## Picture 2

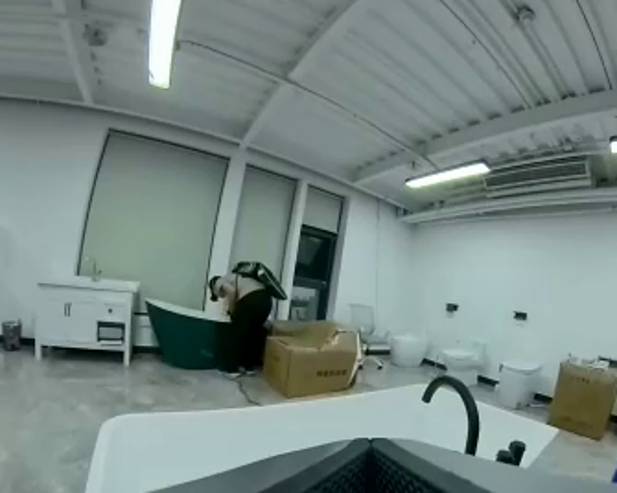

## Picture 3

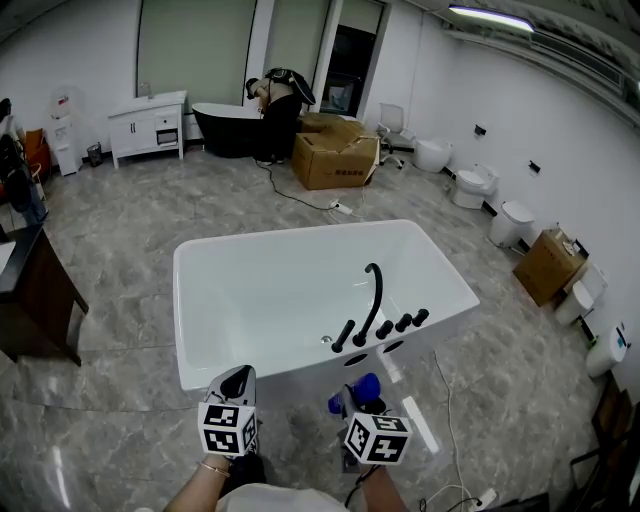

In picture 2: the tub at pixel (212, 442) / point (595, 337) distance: 3.73 metres.
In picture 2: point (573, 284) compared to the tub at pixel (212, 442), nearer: The tub at pixel (212, 442).
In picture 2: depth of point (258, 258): 3.91 metres.
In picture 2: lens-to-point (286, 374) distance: 2.26 metres.
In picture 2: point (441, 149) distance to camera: 2.80 metres.
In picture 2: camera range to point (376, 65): 2.15 metres.
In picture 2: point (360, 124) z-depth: 3.08 metres.
